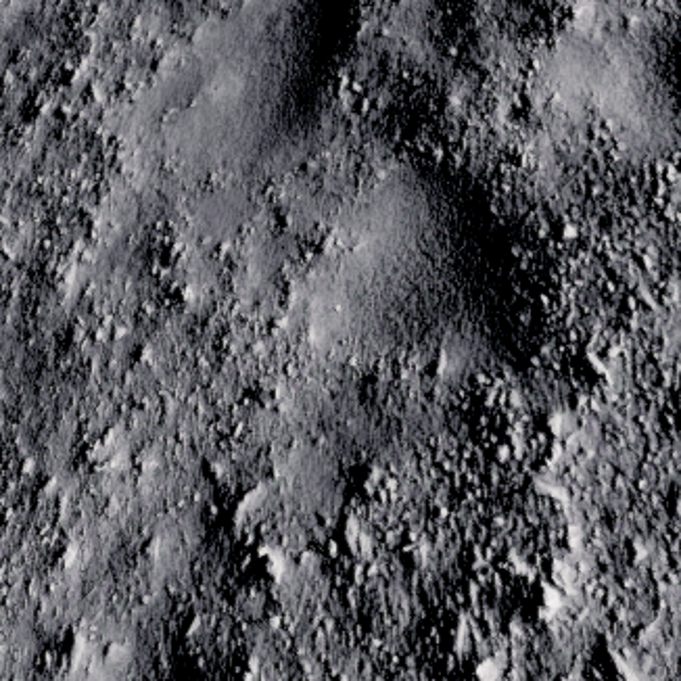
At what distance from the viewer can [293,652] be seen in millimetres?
2622

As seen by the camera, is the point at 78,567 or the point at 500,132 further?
the point at 78,567

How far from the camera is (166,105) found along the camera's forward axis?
12.6 feet

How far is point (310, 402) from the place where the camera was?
9.36 feet

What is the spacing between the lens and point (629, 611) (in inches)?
83.2

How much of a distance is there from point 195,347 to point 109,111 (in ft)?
5.97

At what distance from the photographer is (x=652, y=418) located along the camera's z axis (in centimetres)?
220

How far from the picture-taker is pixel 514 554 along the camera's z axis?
2.32 m

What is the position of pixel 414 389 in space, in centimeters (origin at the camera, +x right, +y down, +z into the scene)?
(30, 17, 264)

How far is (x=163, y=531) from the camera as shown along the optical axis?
304 centimetres

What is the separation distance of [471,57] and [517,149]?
0.58 meters

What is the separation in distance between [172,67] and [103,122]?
0.55 m

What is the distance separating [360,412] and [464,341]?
19.8 inches

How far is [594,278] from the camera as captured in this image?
2.39m

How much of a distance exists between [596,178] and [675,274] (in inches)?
19.5

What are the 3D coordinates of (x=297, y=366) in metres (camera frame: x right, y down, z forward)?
(-0.16, 0.09, 2.93)

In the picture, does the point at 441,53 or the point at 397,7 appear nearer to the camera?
the point at 441,53

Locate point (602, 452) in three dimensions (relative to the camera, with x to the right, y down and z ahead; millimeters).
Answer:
(894, 361, 2251)

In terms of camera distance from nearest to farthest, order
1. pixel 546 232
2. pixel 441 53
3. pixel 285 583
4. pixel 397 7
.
pixel 546 232 < pixel 285 583 < pixel 441 53 < pixel 397 7

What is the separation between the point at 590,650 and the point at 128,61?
3965mm

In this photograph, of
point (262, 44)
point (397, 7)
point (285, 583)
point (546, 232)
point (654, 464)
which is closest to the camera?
point (654, 464)

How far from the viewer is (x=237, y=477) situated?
2934 millimetres

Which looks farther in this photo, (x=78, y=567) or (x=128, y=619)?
(x=78, y=567)
